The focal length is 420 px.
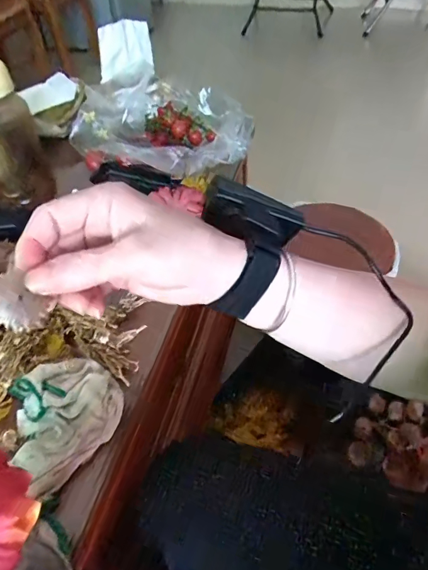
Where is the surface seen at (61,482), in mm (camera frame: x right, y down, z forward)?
(-123, 160, 338)

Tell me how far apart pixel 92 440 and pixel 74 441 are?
1.5 centimetres

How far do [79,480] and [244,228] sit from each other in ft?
0.84

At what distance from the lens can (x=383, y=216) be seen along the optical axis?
1.36m

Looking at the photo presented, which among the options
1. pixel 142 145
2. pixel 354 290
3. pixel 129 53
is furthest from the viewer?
pixel 129 53

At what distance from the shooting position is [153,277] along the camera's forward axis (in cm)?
25.9

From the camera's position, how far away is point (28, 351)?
15.85 inches

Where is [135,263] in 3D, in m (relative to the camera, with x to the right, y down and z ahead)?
(-0.046, -0.013, 0.246)

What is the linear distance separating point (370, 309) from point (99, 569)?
1.163 feet

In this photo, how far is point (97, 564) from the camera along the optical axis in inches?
16.00

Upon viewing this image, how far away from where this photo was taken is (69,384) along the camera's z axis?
0.38 metres

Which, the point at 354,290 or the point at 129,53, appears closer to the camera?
the point at 354,290

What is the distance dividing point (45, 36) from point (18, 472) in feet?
7.72

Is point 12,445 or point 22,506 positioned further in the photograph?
point 12,445

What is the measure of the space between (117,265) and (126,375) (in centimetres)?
20.6

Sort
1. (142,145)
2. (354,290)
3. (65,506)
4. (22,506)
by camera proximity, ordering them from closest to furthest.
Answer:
(22,506) → (354,290) → (65,506) → (142,145)

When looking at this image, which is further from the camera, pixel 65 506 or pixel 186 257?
pixel 65 506

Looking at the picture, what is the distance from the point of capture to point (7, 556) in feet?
0.64

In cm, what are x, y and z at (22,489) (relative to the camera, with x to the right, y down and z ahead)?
(-10.1, 10.8, 22.2)

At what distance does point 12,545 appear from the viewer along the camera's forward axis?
199 millimetres

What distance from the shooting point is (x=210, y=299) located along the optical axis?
282 millimetres

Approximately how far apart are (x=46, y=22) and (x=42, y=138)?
5.530 ft

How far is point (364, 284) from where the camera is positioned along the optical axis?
31.0 cm
